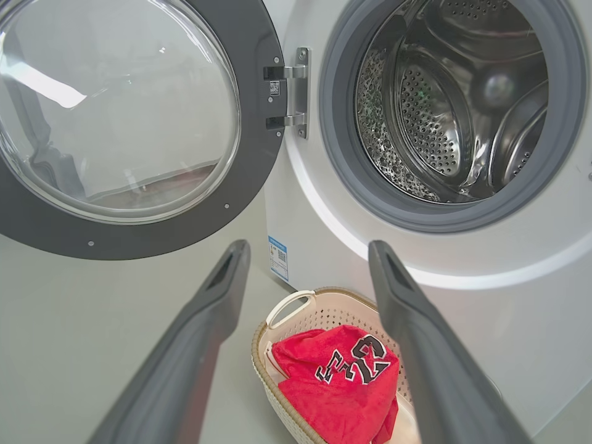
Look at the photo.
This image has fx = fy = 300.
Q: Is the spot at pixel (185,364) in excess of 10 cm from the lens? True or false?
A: false
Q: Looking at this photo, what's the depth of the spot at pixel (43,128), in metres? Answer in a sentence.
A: The spot at pixel (43,128) has a depth from the camera of 0.344 m.
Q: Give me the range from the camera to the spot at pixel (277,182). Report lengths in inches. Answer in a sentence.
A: The estimated depth of the spot at pixel (277,182) from the camera is 23.8 in.
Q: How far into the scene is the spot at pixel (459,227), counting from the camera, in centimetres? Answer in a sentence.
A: The spot at pixel (459,227) is at a depth of 38.9 cm.
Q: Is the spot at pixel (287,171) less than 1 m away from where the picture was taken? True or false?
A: true
